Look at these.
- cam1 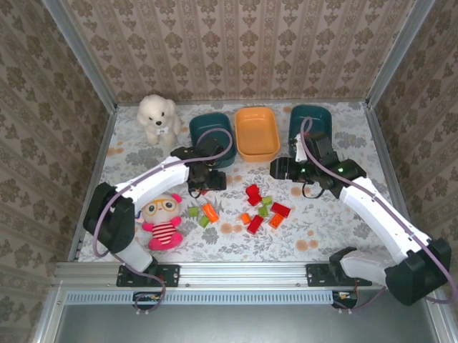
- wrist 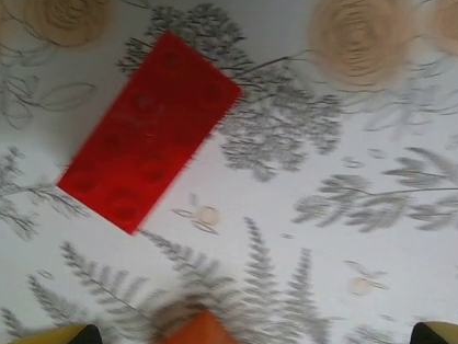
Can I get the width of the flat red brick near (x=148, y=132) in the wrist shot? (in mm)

31 mm.

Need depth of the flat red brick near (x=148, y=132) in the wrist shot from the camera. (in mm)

141 mm.

